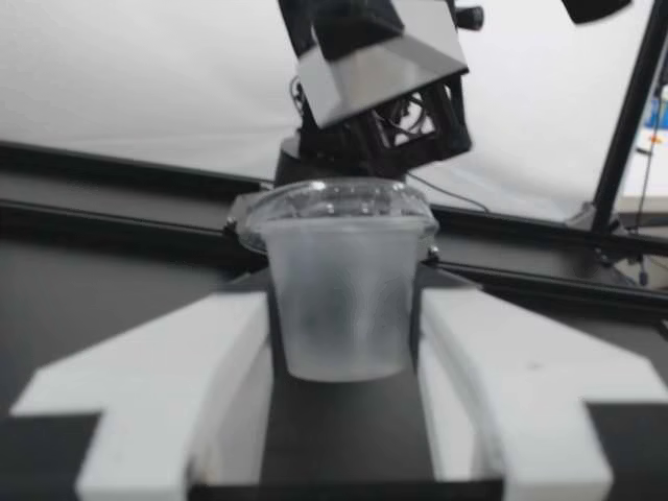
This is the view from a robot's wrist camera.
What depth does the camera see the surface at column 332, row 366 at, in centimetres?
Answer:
~11.1 centimetres
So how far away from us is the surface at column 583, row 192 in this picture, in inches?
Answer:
~32.4 inches
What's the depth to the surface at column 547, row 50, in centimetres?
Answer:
~77.4 centimetres
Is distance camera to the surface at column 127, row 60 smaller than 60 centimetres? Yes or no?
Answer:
no
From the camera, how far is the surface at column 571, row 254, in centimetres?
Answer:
~70.5 centimetres
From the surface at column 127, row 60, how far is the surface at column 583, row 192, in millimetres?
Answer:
~585 millimetres
